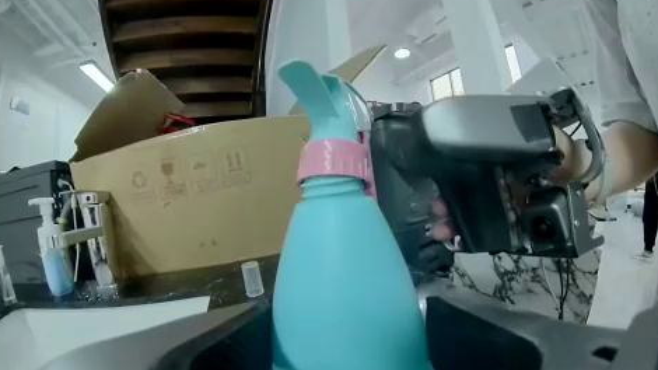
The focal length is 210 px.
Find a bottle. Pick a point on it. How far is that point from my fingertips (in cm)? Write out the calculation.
Where the fingertips would meet: at (361, 296), depth ≈ 11.0 cm
Bottle: at (350, 366), depth ≈ 5.8 cm
Ahead = object depth − fingertip depth = 5.8 − 11.0 = -5.2 cm
Right of the fingertips ≈ -0.7 cm
Down from the fingertips ≈ 0.1 cm
Straight-line distance = √(ahead² + right² + down²) = √((-5.2)² + (-0.7)² + 0.1²) = 5.2 cm
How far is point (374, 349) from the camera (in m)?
0.060
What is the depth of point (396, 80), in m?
3.233
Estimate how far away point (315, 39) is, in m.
0.776
